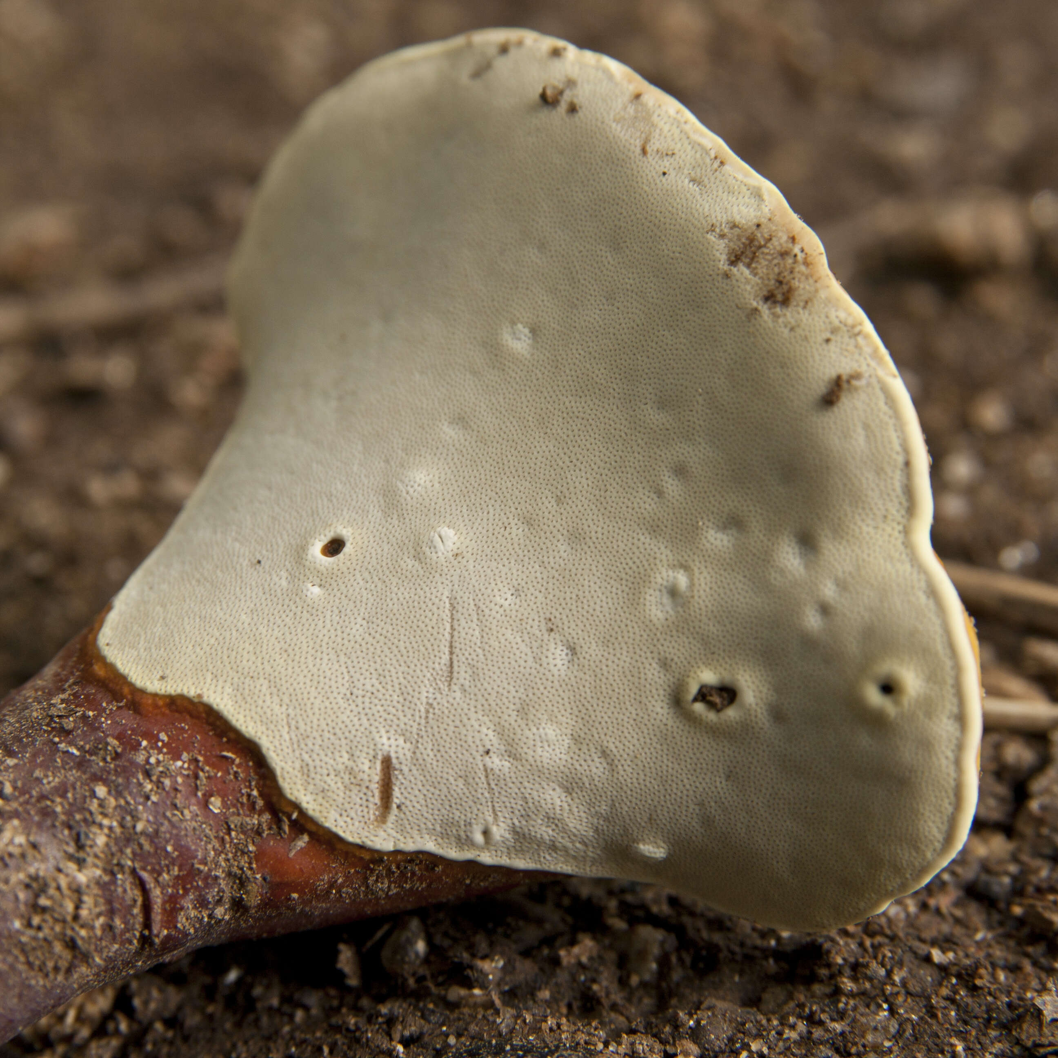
- Estimate how far from the lens the fungus cap is. Give it in m.
- Estimated at 0.08 m.
- Before the grasp: does the fungus cap fit within a 0.11 m grip aperture? True or false?
- True.
